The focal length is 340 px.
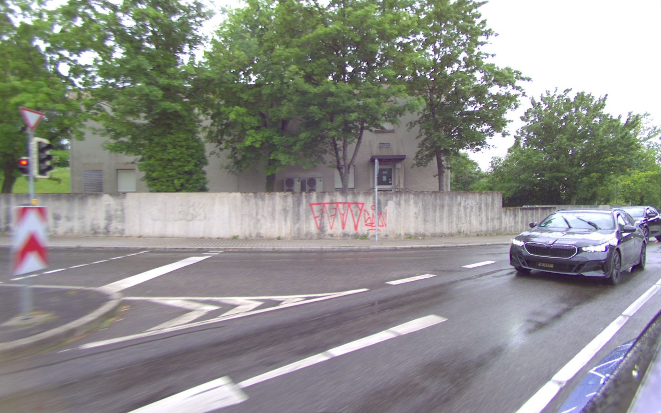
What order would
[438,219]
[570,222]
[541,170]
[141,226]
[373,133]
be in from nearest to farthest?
[570,222], [141,226], [438,219], [373,133], [541,170]

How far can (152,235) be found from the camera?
45.1 feet

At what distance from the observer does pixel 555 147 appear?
32.0 m

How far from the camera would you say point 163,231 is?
1374 cm

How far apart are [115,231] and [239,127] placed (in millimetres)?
6723

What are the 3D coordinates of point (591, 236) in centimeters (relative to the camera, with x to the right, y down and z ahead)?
(531, 66, 683)

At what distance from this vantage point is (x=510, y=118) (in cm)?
1582

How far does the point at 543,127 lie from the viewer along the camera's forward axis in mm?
33904

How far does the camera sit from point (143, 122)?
48.3ft

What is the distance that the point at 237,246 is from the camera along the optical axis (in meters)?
11.7

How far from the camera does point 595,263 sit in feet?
21.7

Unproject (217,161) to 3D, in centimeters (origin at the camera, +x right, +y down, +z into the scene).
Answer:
(-722, -258, 2262)

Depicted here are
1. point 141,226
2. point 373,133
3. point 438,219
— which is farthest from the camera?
point 373,133

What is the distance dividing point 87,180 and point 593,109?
134 feet

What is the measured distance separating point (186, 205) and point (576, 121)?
37.1 m

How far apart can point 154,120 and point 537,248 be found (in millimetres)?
14569

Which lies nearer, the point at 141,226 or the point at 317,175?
the point at 141,226

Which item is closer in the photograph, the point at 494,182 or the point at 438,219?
the point at 438,219

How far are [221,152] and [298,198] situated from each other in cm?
1074

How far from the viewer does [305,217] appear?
14133 mm

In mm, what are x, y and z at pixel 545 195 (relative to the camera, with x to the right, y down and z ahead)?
(24413, -777, 38072)

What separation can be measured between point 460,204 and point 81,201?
649 inches

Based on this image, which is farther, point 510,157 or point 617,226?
point 510,157
